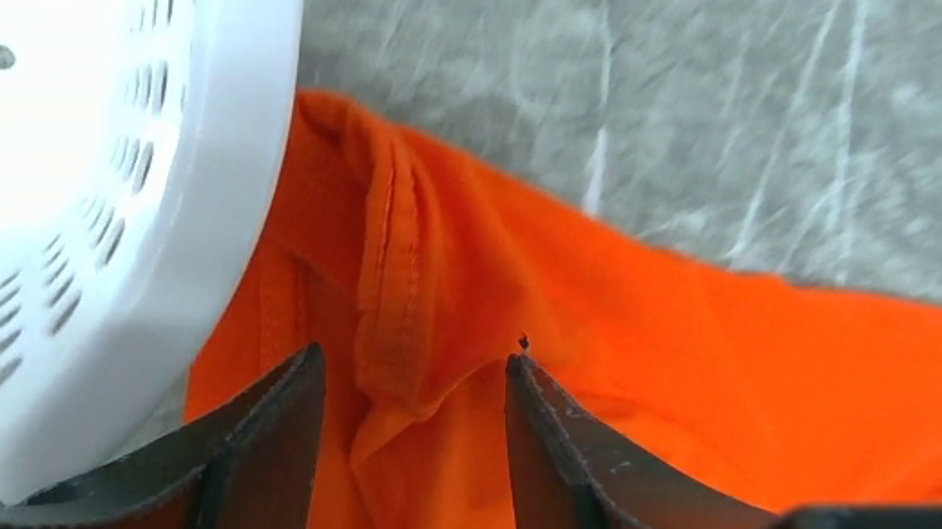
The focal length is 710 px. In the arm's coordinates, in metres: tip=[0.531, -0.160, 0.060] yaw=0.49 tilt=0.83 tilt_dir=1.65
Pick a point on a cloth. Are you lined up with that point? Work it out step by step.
Cloth: at (410, 259)
Going straight down, the gripper lands at: (393, 355)
Gap right in the image ≈ 0.005 m
Gap up in the image ≈ 0.021 m
Image right, in the arm's axes = (cos(yaw), sin(yaw)) = (cos(0.49), sin(0.49)) = (0.882, 0.471)
Image up, in the arm's axes = (-sin(yaw), cos(yaw)) = (-0.471, 0.882)
Move = gap right × image right + gap up × image up = 0.005 × (0.882, 0.471) + 0.021 × (-0.471, 0.882) = (-0.005, 0.021) m
Goal = tip + move = (0.531, -0.160) + (-0.005, 0.021) = (0.526, -0.139) m
Length of the move = √((-0.005)² + 0.021²) = 0.022 m
Lined up (within 0.02 m)? 0.022 ≥ 0.02, so no
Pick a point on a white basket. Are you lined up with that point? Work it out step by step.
White basket: at (84, 8)
Going straight down, the gripper lands at: (393, 355)
Gap right in the image ≈ -0.060 m
Gap up in the image ≈ 0.073 m
Image right, in the arm's axes = (cos(yaw), sin(yaw)) = (cos(0.49), sin(0.49)) = (0.882, 0.471)
Image up, in the arm's axes = (-sin(yaw), cos(yaw)) = (-0.471, 0.882)
Move = gap right × image right + gap up × image up = -0.060 × (0.882, 0.471) + 0.073 × (-0.471, 0.882) = (-0.087, 0.036) m
Goal = tip + move = (0.531, -0.160) + (-0.087, 0.036) = (0.444, -0.124) m
Length of the move = √((-0.087)² + 0.036²) = 0.094 m
Lined up (within 0.02 m)? 0.094 ≥ 0.02, so no
